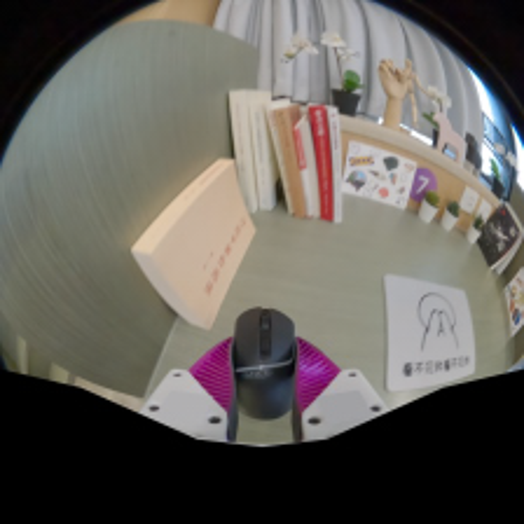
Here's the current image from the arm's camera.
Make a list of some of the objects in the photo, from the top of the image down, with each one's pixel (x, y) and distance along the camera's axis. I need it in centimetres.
- white book: [277, 104], 29.0 cm
- white book: [239, 111], 27.7 cm
- red book: [316, 113], 26.2 cm
- white book: [333, 115], 25.6 cm
- beige book: [286, 120], 27.9 cm
- white book: [305, 139], 30.4 cm
- white book: [263, 150], 34.1 cm
- sticker sheet: [370, 171], 44.8 cm
- small potted plant: [429, 204], 40.9 cm
- white book: [192, 251], 22.8 cm

